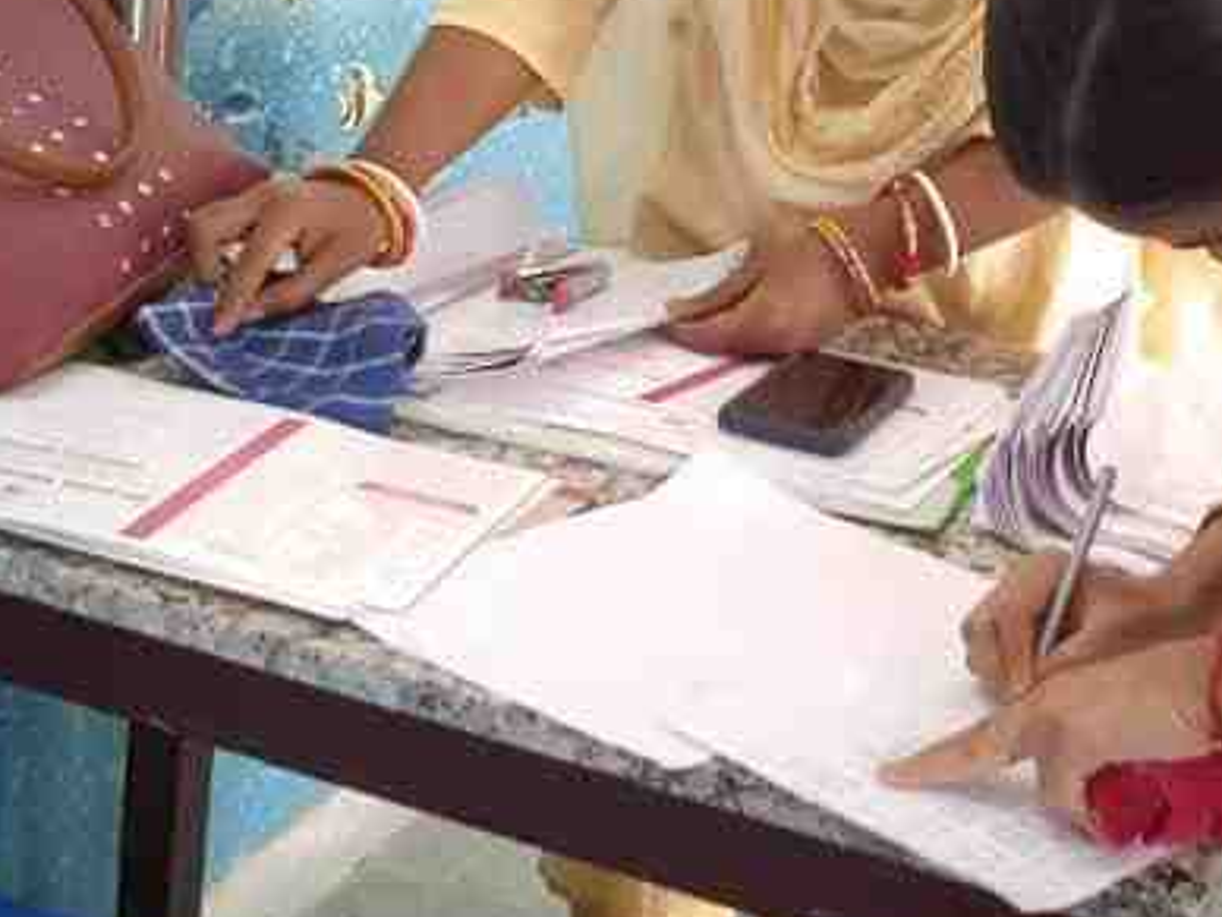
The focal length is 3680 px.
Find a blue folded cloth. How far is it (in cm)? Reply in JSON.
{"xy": [300, 354], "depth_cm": 204.0}
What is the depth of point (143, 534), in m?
1.820
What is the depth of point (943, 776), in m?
1.699
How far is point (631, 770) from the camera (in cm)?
169.6
